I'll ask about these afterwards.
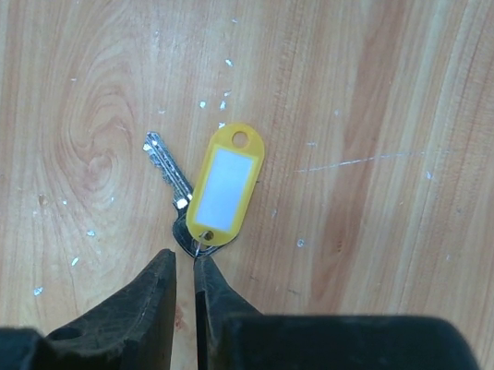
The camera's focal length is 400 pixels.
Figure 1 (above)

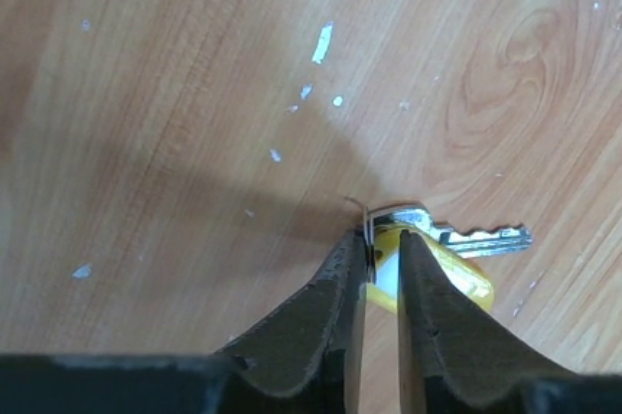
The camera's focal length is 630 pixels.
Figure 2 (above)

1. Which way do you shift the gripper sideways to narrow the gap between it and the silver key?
right
